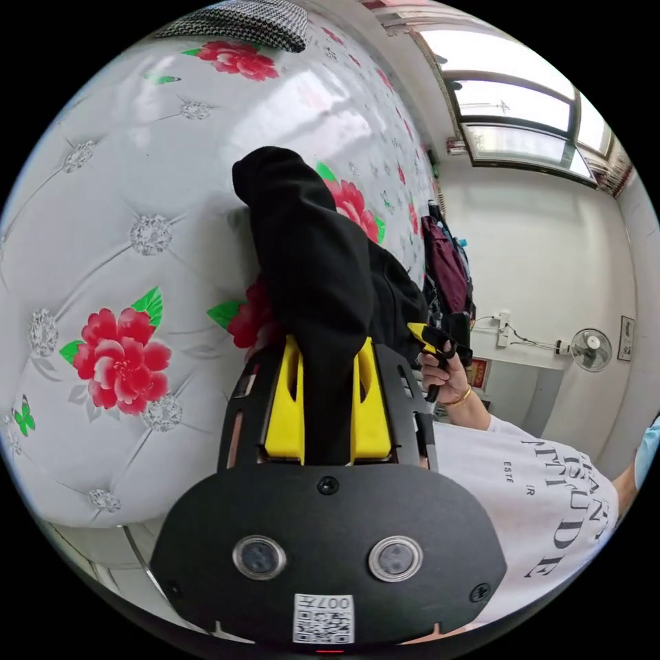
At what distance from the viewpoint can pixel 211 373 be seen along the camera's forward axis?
14.3cm

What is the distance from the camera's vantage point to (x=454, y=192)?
4.528 ft

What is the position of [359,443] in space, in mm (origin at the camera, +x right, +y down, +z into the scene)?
(10, 39, 63)

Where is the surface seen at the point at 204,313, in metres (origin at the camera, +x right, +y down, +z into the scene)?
(-0.103, -0.018, 0.136)

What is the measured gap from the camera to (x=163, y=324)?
0.110m

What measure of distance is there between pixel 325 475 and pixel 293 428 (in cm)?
2.4

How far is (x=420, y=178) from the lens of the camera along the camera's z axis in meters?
0.784

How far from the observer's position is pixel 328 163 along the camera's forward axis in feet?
0.740

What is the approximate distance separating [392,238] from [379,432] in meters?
0.485

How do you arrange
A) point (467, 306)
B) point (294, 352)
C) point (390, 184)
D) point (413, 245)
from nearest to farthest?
point (294, 352) → point (390, 184) → point (413, 245) → point (467, 306)

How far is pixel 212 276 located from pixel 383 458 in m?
0.168

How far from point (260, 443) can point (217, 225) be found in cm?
16.5

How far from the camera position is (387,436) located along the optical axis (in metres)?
0.065

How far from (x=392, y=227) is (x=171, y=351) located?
506mm

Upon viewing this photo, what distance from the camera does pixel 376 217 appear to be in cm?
35.8

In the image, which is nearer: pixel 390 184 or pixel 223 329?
pixel 223 329

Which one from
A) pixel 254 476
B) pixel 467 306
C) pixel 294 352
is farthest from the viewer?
pixel 467 306

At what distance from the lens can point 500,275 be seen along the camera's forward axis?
1297mm

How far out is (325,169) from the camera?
0.222 m

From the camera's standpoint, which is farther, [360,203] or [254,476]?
[360,203]

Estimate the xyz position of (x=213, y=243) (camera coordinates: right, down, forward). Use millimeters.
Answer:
(-98, -76, 132)

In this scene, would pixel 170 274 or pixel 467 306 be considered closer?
pixel 170 274

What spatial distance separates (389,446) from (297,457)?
34 mm
